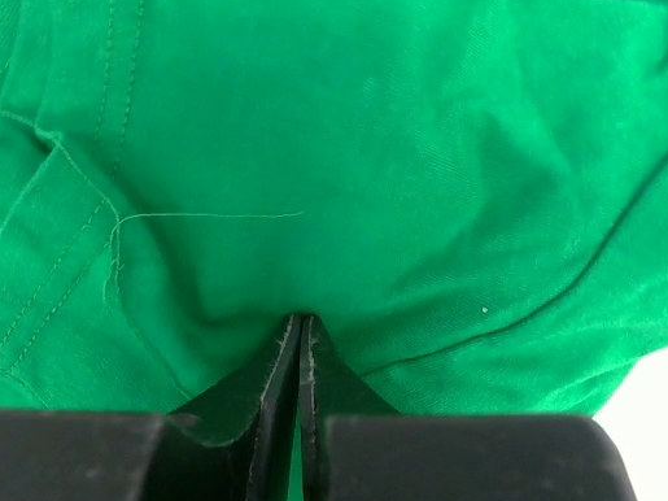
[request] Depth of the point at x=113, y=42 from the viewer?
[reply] It's about 121 millimetres away.
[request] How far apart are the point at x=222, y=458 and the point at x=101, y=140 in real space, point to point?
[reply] Close to 107 millimetres.
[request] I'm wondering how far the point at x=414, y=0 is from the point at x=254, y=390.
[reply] 100 millimetres or so.
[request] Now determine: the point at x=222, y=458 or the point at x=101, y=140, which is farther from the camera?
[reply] The point at x=101, y=140 is more distant.
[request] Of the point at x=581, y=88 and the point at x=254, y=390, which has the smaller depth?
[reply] The point at x=254, y=390 sits closer.
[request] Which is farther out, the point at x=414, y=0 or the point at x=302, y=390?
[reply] The point at x=414, y=0 sits farther back.
